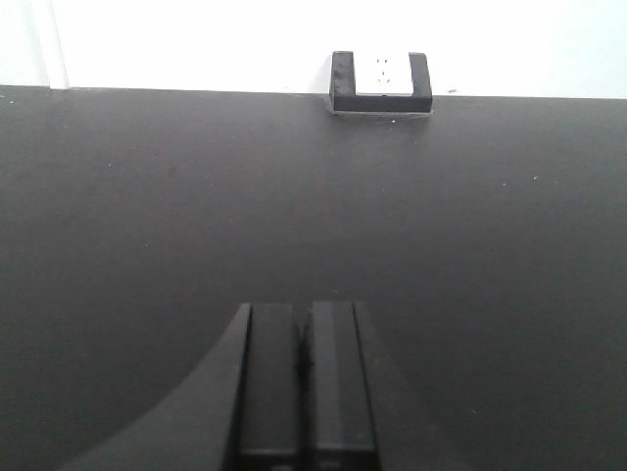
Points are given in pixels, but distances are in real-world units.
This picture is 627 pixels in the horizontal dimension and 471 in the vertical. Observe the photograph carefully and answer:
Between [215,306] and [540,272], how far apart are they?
25.8 cm

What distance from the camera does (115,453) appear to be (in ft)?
0.216

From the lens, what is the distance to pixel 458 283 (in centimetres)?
37.5

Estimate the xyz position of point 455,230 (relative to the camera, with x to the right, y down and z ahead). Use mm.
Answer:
(140, 15, 442)

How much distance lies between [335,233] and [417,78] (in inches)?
15.67

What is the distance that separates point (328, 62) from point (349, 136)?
200 mm

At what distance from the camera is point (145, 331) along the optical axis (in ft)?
1.061

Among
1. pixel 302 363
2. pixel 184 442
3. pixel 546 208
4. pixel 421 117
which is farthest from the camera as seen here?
pixel 421 117

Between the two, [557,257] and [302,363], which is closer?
[302,363]

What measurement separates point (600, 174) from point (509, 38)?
308 millimetres

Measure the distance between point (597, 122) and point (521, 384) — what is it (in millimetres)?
559

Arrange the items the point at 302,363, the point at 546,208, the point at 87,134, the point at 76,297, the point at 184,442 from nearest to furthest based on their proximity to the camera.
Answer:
1. the point at 184,442
2. the point at 302,363
3. the point at 76,297
4. the point at 546,208
5. the point at 87,134

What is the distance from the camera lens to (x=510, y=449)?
0.255m

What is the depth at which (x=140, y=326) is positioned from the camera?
0.328m

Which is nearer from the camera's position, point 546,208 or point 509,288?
point 509,288

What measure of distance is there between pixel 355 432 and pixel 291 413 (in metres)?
0.012

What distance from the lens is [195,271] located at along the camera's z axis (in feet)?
1.249

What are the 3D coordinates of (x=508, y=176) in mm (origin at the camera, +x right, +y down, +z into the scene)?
(232, -42, 543)

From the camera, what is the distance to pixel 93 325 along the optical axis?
32.8 centimetres

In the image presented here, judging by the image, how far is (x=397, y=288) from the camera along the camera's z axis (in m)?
0.368

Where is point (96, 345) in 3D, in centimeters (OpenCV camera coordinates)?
(-13.2, 8.5, 31.2)

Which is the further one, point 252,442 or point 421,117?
point 421,117

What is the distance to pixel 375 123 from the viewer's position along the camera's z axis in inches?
26.77
